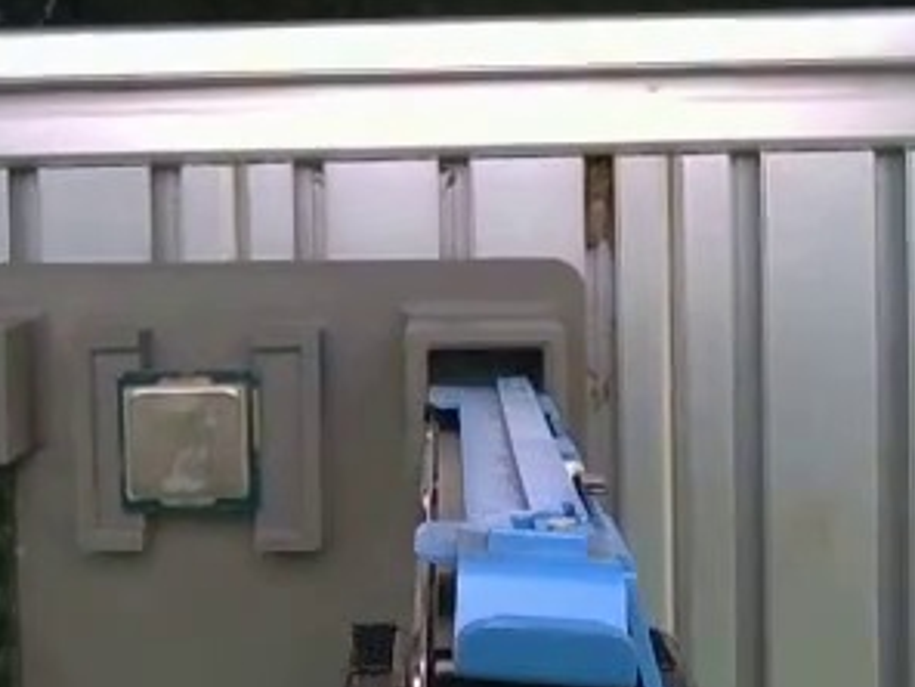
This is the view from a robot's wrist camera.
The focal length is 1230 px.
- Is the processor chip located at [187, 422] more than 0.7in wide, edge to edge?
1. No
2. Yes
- 2
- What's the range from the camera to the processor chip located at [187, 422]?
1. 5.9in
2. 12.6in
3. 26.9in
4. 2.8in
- 2
